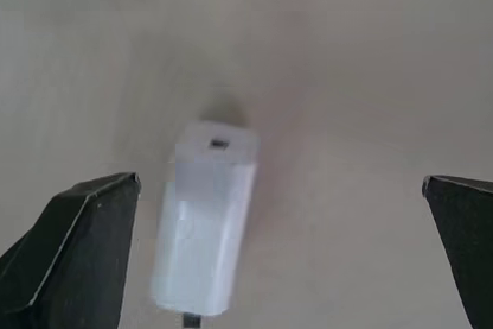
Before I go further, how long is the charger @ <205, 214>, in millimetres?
58
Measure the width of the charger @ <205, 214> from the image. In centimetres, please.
2.4
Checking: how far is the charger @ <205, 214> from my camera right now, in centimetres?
12.8
